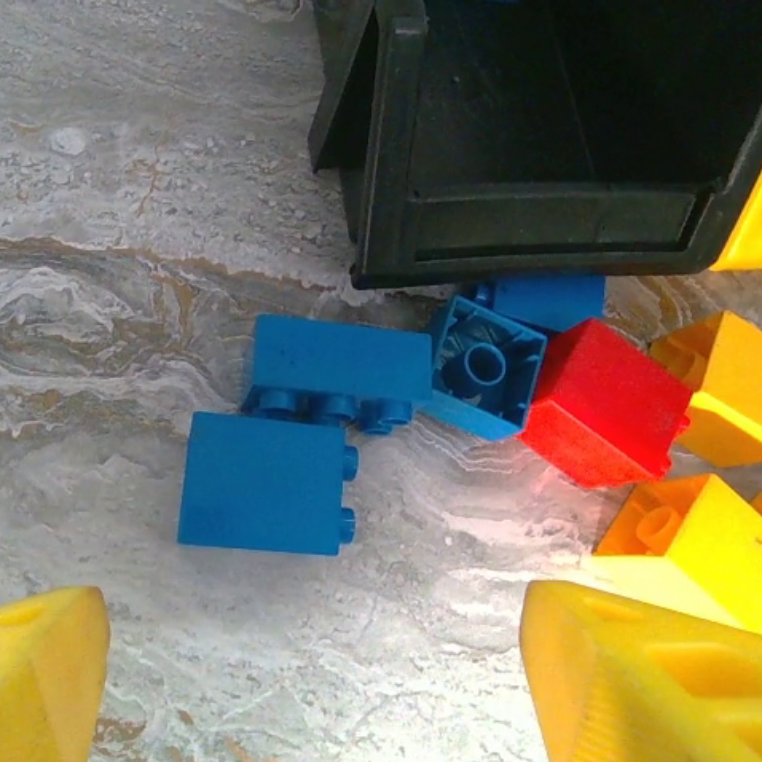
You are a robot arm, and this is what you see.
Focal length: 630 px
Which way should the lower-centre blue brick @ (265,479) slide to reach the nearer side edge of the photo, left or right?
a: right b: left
b
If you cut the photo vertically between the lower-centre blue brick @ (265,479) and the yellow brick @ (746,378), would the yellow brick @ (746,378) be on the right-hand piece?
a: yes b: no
a
